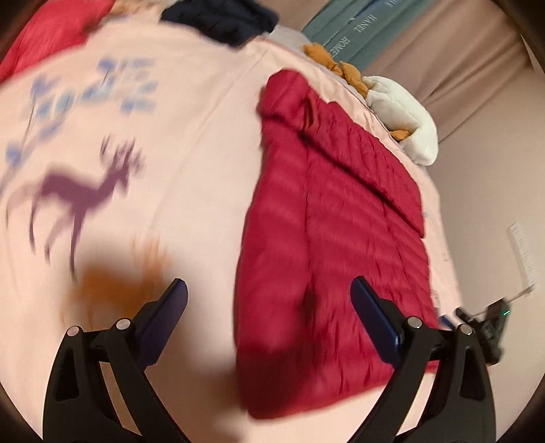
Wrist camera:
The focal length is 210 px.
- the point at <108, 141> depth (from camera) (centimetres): 12.9
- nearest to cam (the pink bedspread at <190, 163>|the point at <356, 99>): pink bedspread at <190, 163>
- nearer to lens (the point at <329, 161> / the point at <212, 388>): point at <212, 388>
